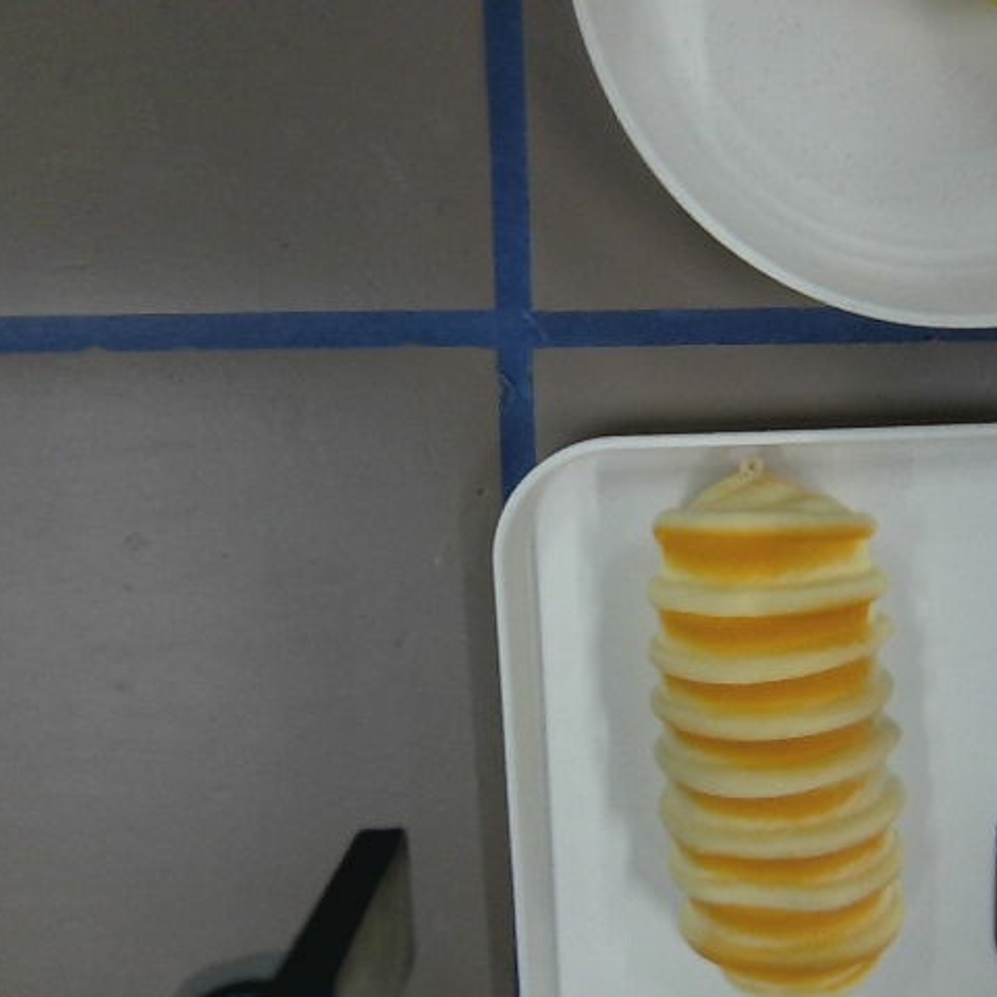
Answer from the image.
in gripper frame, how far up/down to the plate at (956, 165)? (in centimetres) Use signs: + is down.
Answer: -13.7
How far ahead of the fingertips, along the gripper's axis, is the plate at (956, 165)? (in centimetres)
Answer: 10.4
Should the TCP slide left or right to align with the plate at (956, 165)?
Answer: right
